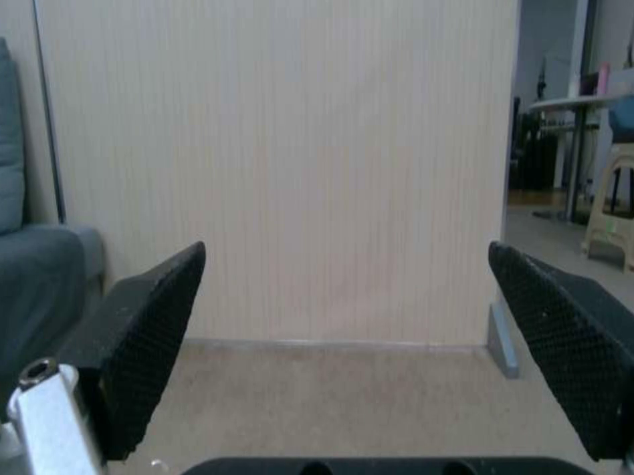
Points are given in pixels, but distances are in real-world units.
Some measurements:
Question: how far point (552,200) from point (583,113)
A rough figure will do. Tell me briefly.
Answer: Estimated: 1180 mm.

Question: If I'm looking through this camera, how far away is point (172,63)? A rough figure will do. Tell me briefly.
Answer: 878 mm or so.

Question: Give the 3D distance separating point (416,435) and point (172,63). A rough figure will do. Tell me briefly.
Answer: Just about 908 mm.

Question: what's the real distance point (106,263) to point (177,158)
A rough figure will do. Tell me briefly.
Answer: It's about 352 mm.

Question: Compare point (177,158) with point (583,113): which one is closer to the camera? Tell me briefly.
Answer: Point (177,158).

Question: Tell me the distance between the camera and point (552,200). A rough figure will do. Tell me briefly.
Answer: Close to 3523 mm.

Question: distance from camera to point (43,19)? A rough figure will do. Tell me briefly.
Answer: Close to 889 mm.

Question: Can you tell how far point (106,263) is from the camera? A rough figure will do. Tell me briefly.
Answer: Around 1007 mm.

